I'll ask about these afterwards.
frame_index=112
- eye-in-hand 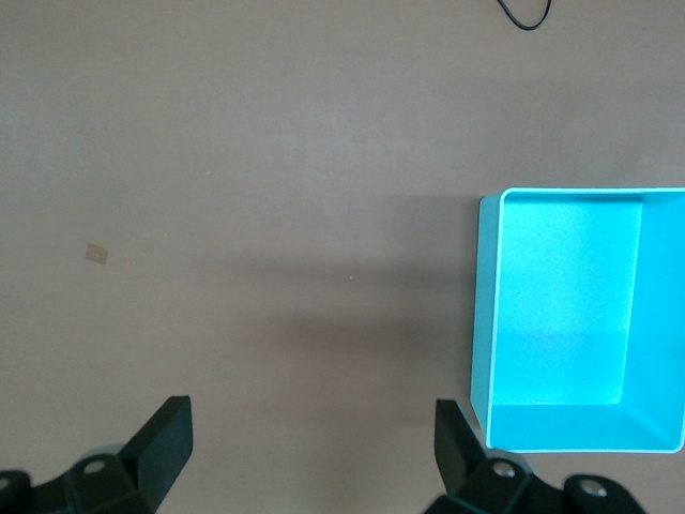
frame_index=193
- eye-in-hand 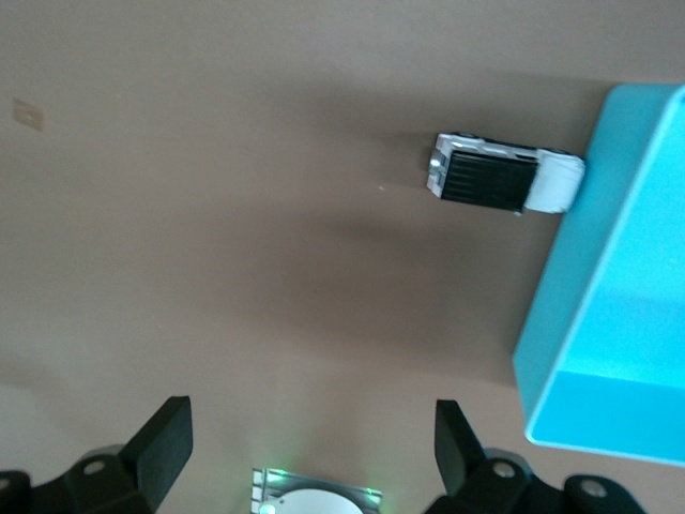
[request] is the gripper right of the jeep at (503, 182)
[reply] no
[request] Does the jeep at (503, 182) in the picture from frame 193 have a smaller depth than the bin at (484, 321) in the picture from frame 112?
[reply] yes
